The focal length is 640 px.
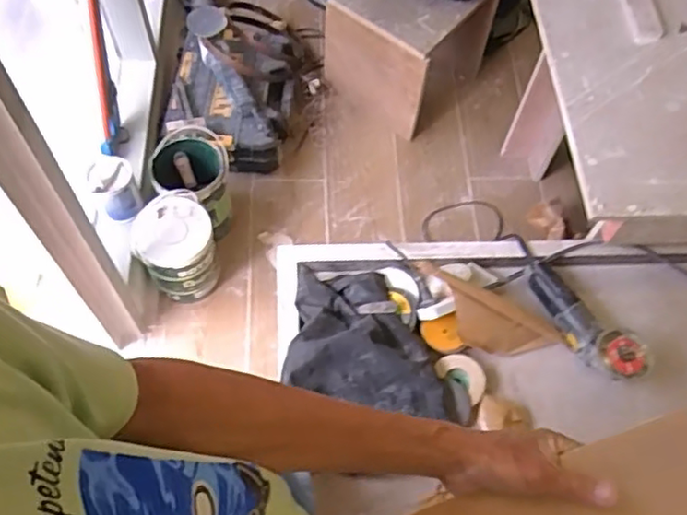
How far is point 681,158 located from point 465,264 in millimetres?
444

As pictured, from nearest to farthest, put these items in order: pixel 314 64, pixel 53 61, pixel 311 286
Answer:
pixel 311 286
pixel 53 61
pixel 314 64

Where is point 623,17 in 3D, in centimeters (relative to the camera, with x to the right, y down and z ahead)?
(59.7, -51.1, 139.0)

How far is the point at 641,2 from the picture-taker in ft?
4.664

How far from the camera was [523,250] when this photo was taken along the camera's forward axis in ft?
4.127

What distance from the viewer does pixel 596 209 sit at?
1.143m

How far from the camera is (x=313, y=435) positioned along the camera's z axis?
0.464 m

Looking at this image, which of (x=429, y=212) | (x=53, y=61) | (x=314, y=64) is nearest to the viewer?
(x=53, y=61)

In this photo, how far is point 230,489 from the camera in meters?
0.362

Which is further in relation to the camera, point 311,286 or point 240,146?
point 240,146

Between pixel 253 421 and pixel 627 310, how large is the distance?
101.9 centimetres

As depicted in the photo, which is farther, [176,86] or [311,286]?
[176,86]

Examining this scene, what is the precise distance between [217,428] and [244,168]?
56.32 inches

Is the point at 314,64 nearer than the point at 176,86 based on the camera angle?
No

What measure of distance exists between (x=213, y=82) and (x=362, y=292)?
94.3 centimetres

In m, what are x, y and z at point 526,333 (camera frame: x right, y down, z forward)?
(0.336, 0.140, 1.172)

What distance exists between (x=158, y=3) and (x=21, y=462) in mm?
2017

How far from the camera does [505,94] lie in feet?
6.825

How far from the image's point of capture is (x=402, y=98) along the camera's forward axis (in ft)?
5.913

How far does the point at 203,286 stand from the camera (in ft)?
5.155

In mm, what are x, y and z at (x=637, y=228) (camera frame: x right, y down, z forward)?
(540, -54, 1177)

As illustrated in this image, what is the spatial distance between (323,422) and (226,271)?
1.222m

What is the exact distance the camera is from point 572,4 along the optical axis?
1.389 m
